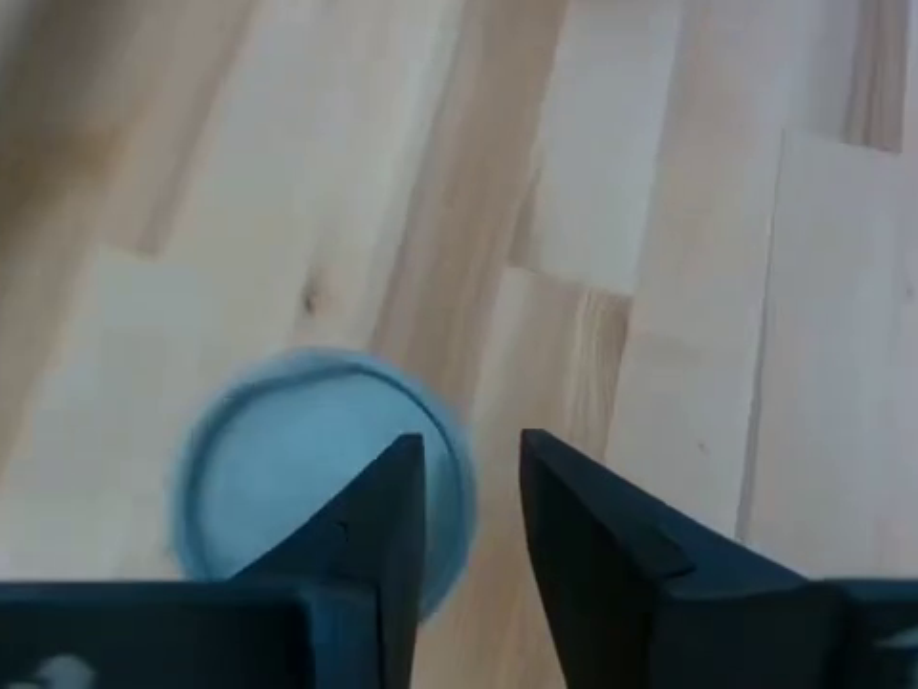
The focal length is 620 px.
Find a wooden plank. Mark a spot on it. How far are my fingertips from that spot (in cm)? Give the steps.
Where the fingertips would meet: pixel (471, 459), depth ≈ 11.0 cm
Wooden plank: pixel (817, 504), depth ≈ 18.8 cm
Ahead = object depth - fingertip depth = 18.8 - 11.0 = 7.8 cm
Right of the fingertips ≈ 11.4 cm
Down from the fingertips ≈ 2.8 cm
Distance = sqrt(ahead^2 + right^2 + down^2) = sqrt(7.8^2 + 11.4^2 + 2.8^2) = 14.1 cm
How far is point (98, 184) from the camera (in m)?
0.205
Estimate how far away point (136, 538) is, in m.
0.178
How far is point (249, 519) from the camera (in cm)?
17.8
